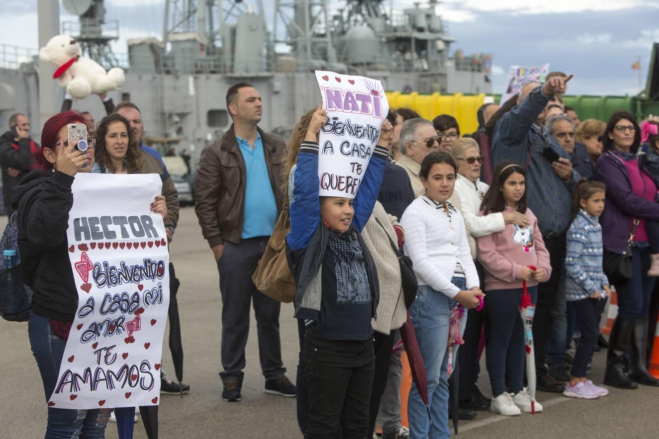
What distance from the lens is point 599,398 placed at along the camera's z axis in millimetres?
6520

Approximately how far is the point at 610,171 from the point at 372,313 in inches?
142

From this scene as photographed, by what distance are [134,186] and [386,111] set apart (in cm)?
148

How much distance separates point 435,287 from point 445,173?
75 cm

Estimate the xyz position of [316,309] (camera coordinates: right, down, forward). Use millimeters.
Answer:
(-70, 471, 4117)

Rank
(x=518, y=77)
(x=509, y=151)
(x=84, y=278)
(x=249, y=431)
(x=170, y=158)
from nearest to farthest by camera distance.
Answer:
(x=84, y=278) < (x=249, y=431) < (x=509, y=151) < (x=518, y=77) < (x=170, y=158)

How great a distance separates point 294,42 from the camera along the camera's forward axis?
50138 millimetres

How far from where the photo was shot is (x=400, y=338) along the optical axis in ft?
18.0

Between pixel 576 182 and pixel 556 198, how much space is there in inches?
10.5

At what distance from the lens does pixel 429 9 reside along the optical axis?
52.1m

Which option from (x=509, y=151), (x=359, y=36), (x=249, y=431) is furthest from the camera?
(x=359, y=36)

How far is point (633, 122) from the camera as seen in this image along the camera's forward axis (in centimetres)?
703

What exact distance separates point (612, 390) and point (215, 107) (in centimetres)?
3950

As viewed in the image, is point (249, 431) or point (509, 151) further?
point (509, 151)

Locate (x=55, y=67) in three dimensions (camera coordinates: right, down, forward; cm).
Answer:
(-287, -160, 830)

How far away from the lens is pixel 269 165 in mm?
6497

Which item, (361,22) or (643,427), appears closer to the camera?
(643,427)

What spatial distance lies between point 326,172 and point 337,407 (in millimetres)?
1247

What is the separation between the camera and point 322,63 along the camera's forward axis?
46.4 meters

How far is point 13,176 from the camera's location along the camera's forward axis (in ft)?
33.7

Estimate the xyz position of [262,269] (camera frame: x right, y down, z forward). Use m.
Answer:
(-0.40, 0.30, 4.70)

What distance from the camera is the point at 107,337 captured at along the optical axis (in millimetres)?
4176

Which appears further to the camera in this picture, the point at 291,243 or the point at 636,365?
the point at 636,365
